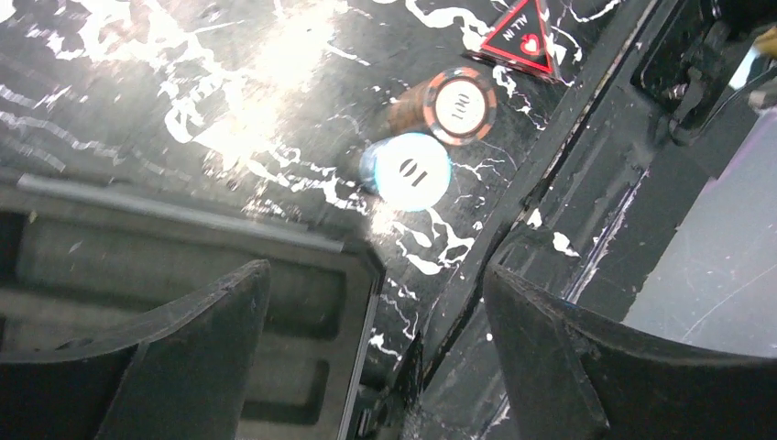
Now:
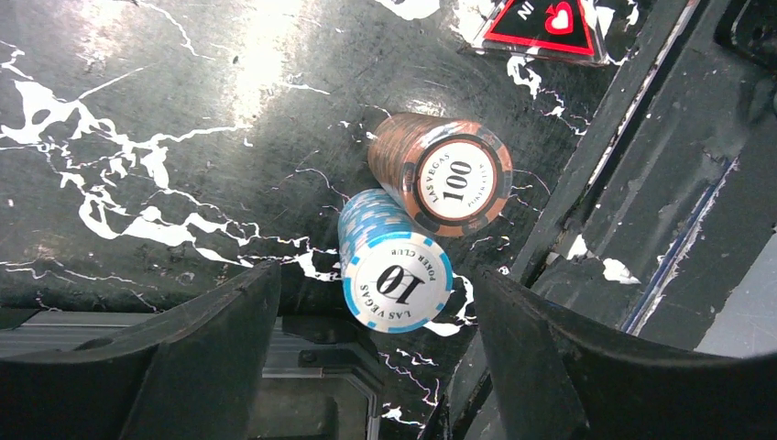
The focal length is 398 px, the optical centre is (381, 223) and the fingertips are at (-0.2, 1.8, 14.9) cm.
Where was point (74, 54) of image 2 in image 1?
[198, 2]
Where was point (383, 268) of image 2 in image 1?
[403, 159]
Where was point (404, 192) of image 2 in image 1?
[425, 108]
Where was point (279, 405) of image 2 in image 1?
[293, 291]
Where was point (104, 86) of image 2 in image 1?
[214, 28]
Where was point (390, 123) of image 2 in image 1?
[411, 88]
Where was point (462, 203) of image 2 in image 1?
[462, 122]
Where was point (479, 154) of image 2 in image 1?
[477, 92]
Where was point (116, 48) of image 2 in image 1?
[228, 3]
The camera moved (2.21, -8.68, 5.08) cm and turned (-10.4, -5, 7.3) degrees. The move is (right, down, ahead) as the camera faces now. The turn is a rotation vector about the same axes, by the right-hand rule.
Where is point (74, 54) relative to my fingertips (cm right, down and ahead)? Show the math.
Same point in image 1: (198, 2)
Lens distortion: small
Without the rotation = (198, 2) rotated by (10.4, 5, -7.3) degrees = (186, -65)
Disparity in y = -65 - 54 = -119 px
Pixels from centre = -65 - 223 = -288 px
Depth = (focal length · move down - pixels from centre · move ahead) / disparity = (398 · (-8.68) - (-288) · 5.08) / (-119) = (-3454.64 - (-1463.04)) / (-119) = -1991.6 / (-119) = 16.7 cm
Right of the camera ≈ -13.1 cm
Down from the camera ≈ -7.2 cm
From the fingertips = (right, down, depth) - fingertips = (-13.1, -7.2, 16.7) - (-0.2, 1.8, 14.9) = (-12.9, -9.0, 1.8) cm
Is that point where the fingertips would close? no
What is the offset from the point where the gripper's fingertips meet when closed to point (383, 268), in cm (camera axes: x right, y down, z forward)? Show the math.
Same point in image 1: (403, 159)
Lens distortion: small
Without the rotation = (403, 159) rotated by (10.4, 5, -7.3) degrees = (426, 76)
Disparity in y = 76 - 268 = -192 px
Pixels from centre = 76 - 223 = -147 px
Depth = (focal length · move down - pixels from centre · move ahead) / disparity = (398 · (-8.68) - (-147) · 5.08) / (-192) = (-3454.64 - (-746.76)) / (-192) = -2707.88 / (-192) = 14.1 cm
Right of the camera = (x - centre x) · depth / focal length = (383 - 381) · 14.1 / 398 = 0.1 cm
Down from the camera = (y - centre y) · depth / focal length = (268 - 223) · 14.1 / 398 = 1.6 cm
From the fingertips = (right, down, depth) - fingertips = (0.1, 1.6, 14.1) - (-0.2, 1.8, 14.9) = (0.3, -0.2, -0.8) cm
Is that point where the fingertips would close? yes
